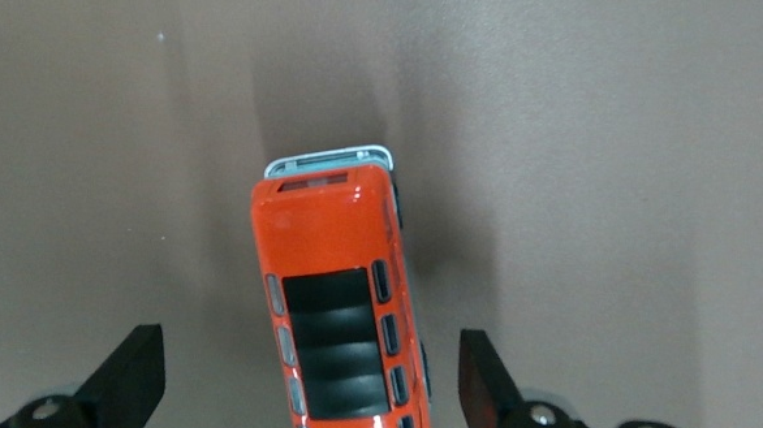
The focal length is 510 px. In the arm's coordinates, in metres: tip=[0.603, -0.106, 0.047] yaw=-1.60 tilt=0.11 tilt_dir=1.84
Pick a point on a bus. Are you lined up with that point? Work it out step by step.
Bus: at (340, 301)
Going straight down, the gripper lands at: (316, 341)
Error right in the image ≈ 0.010 m
Error up in the image ≈ 0.016 m
Image right, in the arm's axes = (cos(yaw), sin(yaw)) = (cos(-1.60), sin(-1.60)) = (-0.029, -1.000)
Image up, in the arm's axes = (-sin(yaw), cos(yaw)) = (1.000, -0.029)
Move = error right × image right + error up × image up = 0.010 × (-0.029, -1.000) + 0.016 × (1.000, -0.029) = (0.016, -0.010) m
Target = tip + move = (0.603, -0.106) + (0.016, -0.010) = (0.619, -0.116) m
Distance to move = √(0.016² + (-0.010)²) = 0.019 m
Lined up (within 0.02 m)? 0.019 < 0.02, so yes
